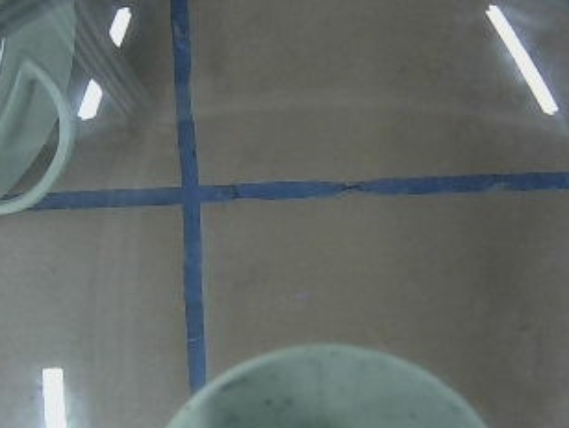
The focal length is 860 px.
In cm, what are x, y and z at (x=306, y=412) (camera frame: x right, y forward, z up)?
(0.4, 15.6, -3.6)

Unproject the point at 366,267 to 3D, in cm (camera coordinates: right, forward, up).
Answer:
(4.7, 49.7, -3.1)

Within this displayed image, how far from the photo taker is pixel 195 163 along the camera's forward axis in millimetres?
490

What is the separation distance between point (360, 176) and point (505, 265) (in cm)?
9.9

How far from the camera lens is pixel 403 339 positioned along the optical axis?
0.502 m

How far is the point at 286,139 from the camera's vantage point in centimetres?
49.0

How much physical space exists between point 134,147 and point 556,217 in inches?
9.70

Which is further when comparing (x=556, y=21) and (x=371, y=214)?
(x=371, y=214)

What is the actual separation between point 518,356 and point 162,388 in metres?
0.210

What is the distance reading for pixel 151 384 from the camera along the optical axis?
49.9 cm

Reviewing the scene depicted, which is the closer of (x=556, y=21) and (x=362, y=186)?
(x=556, y=21)

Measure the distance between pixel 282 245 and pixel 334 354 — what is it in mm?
337

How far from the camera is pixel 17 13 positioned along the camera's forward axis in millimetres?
197

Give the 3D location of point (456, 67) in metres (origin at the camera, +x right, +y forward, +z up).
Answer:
(0.096, 0.485, 0.082)

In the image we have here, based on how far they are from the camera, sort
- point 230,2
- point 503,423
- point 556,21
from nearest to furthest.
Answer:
1. point 556,21
2. point 230,2
3. point 503,423

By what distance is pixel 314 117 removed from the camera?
1.605 ft

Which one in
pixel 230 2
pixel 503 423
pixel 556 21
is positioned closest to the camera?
pixel 556 21

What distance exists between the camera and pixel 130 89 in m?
0.479

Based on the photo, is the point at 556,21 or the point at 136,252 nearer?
the point at 556,21

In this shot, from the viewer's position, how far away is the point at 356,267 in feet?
1.632

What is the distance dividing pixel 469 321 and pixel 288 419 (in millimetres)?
363

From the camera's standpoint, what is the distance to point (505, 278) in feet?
1.640

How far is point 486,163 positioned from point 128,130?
20.5 centimetres
